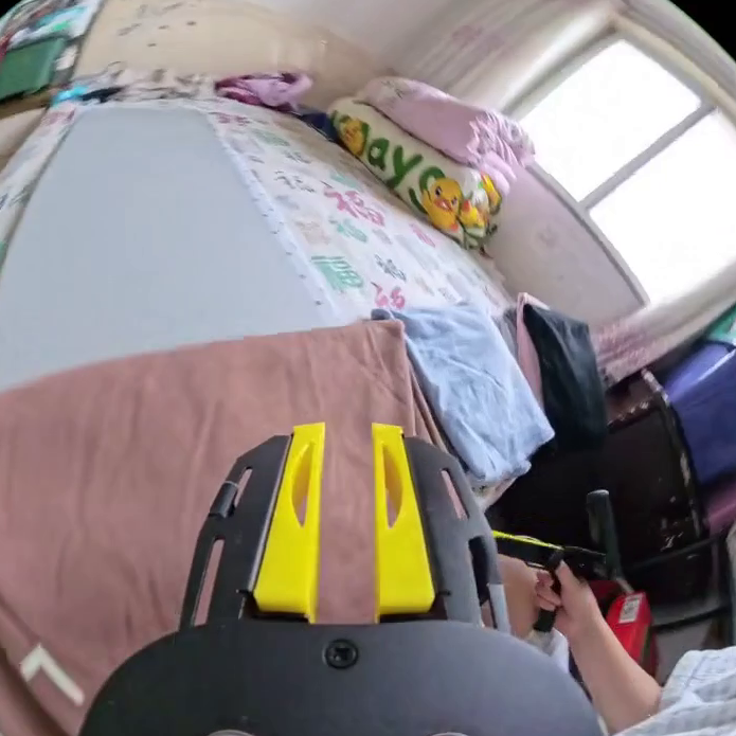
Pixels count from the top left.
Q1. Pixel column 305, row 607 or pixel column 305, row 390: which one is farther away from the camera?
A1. pixel column 305, row 390

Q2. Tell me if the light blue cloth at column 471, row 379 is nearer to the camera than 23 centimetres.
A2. no

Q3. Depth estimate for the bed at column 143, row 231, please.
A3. 32.4 centimetres

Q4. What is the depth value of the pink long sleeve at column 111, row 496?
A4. 15.0 centimetres

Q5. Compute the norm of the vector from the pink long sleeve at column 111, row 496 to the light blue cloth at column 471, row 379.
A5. 47.7 centimetres

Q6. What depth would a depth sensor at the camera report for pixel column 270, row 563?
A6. 6.0 centimetres

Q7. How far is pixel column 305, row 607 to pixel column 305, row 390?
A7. 26.9 centimetres

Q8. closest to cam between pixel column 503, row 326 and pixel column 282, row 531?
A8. pixel column 282, row 531

